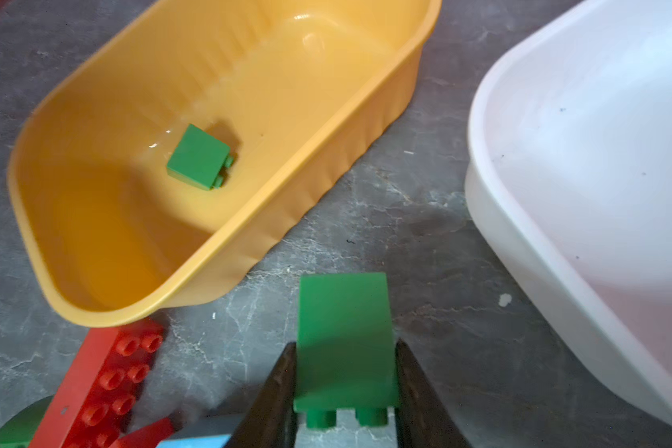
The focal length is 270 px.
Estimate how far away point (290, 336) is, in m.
0.158
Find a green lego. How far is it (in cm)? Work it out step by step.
Location: (345, 342)
Endpoints: (296, 352), (394, 348)
Size in the image = √((394 - 296)² + (352 - 348)²) = 98 px
True size ≈ 3.1 cm
Depth = focal length × true size / size in the image = 270 × 3.1 / 98 = 8.5 cm
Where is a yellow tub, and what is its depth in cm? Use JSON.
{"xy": [279, 59], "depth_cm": 22.8}
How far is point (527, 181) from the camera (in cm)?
15.5
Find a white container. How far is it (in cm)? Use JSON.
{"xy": [598, 189], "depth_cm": 14.6}
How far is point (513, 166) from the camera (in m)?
0.160
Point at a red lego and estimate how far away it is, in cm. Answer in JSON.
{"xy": [79, 427], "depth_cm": 13.9}
